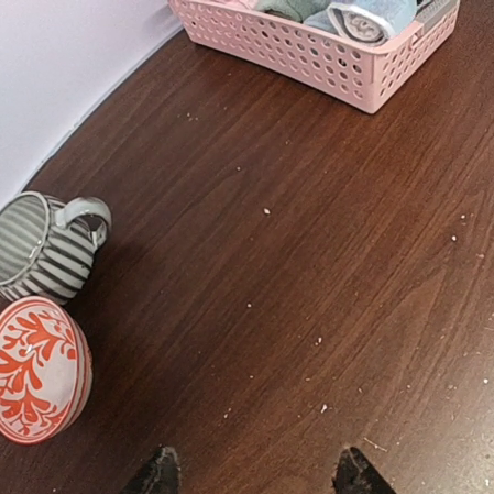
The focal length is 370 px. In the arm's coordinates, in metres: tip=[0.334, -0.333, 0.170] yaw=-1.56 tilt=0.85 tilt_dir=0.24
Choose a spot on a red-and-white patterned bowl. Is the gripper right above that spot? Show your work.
Red-and-white patterned bowl: pixel (37, 363)
Spot straight below the gripper: (311, 438)
Offset right in the image ≈ -0.231 m
Offset up in the image ≈ 0.050 m
Image right, in the arm's axes = (cos(yaw), sin(yaw)) = (cos(-1.56), sin(-1.56)) = (0.011, -1.000)
Image up, in the arm's axes = (-sin(yaw), cos(yaw)) = (1.000, 0.011)
Move = offset right * image right + offset up * image up = -0.231 * (0.011, -1.000) + 0.050 * (1.000, 0.011) = (0.047, 0.232) m
Target = tip + move = (0.334, -0.333) + (0.047, 0.232) = (0.381, -0.101) m
Length of the move = sqrt(0.047^2 + 0.232^2) = 0.237 m
Lined up (within 0.02 m)? 0.237 >= 0.02, so no
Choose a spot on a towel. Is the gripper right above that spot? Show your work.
Towel: pixel (365, 21)
Spot straight below the gripper: (311, 438)
Offset right in the image ≈ 0.075 m
Offset up in the image ≈ 0.284 m
Image right, in the arm's axes = (cos(yaw), sin(yaw)) = (cos(-1.56), sin(-1.56)) = (0.011, -1.000)
Image up, in the arm's axes = (-sin(yaw), cos(yaw)) = (1.000, 0.011)
Move = offset right * image right + offset up * image up = 0.075 * (0.011, -1.000) + 0.284 * (1.000, 0.011) = (0.285, -0.072) m
Target = tip + move = (0.334, -0.333) + (0.285, -0.072) = (0.619, -0.405) m
Length of the move = sqrt(0.285^2 + (-0.072)^2) = 0.294 m
Lined up (within 0.02 m)? 0.294 >= 0.02, so no
